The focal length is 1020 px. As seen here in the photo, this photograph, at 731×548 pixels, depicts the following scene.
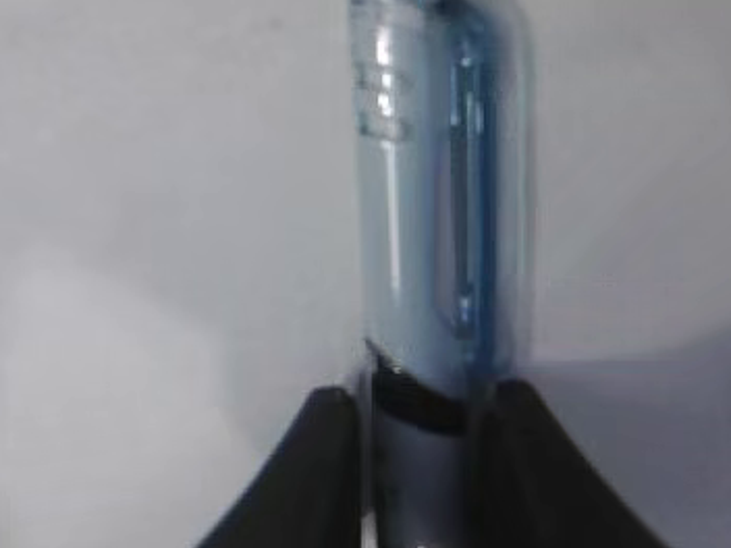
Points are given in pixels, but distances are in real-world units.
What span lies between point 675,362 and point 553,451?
0.082ft

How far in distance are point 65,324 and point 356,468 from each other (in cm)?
4.4

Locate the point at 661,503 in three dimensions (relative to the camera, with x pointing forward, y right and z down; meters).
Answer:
(0.121, 0.035, 0.027)

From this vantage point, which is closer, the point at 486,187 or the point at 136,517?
the point at 486,187

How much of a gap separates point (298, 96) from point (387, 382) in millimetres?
34

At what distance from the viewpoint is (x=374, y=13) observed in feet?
0.353

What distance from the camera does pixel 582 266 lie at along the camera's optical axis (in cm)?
11.5

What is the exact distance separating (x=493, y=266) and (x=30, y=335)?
6.0 cm

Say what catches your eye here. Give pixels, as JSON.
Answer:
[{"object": "clear blue pen", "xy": [426, 223]}]

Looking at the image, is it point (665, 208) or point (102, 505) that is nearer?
point (665, 208)

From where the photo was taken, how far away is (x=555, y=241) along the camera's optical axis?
11.5 cm

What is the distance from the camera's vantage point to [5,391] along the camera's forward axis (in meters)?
0.134

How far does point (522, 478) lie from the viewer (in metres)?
0.094

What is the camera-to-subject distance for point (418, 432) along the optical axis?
0.111 m

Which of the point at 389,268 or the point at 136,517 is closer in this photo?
the point at 389,268

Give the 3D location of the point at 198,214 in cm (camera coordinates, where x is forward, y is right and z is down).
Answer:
(12.3, -2.0, -0.7)

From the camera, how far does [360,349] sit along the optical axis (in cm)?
12.3

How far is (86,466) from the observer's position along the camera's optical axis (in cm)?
13.4
